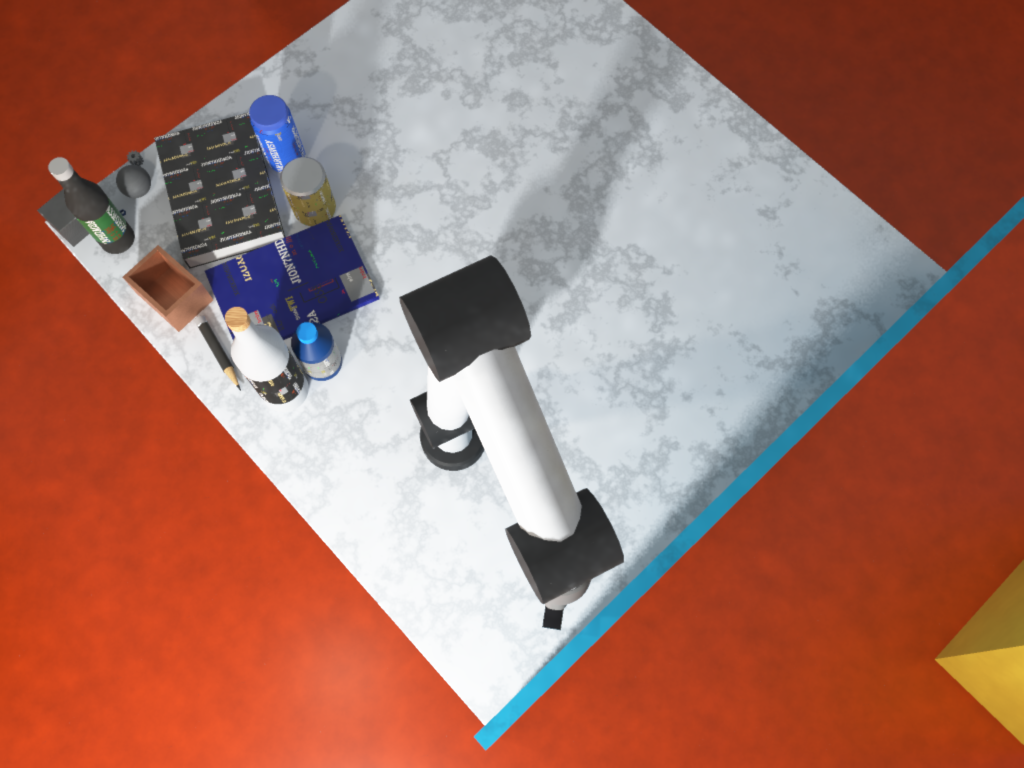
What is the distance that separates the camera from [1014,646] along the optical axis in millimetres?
1783

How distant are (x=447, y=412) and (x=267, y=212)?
0.649m

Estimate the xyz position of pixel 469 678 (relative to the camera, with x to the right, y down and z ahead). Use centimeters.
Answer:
(-6.3, 43.5, 144.2)

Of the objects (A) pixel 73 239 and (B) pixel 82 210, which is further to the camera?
(A) pixel 73 239

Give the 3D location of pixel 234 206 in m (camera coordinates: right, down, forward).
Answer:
(-0.472, -0.302, 1.661)

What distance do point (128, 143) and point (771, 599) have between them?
1.962 m

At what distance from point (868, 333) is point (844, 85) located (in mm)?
1251

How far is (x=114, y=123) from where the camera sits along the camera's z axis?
2569 millimetres

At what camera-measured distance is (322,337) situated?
1501 mm

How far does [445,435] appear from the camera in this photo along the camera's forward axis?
1.391m

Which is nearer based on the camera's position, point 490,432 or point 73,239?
point 490,432

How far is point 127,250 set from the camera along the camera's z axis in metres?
1.674

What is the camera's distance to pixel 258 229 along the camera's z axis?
1647 mm

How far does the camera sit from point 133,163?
1714mm

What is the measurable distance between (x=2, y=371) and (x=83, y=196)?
1.026 metres

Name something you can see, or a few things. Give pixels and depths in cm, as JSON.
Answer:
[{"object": "ball", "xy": [133, 181], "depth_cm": 165.9}]

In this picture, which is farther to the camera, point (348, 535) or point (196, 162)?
point (196, 162)

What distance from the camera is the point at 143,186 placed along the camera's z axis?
5.485ft
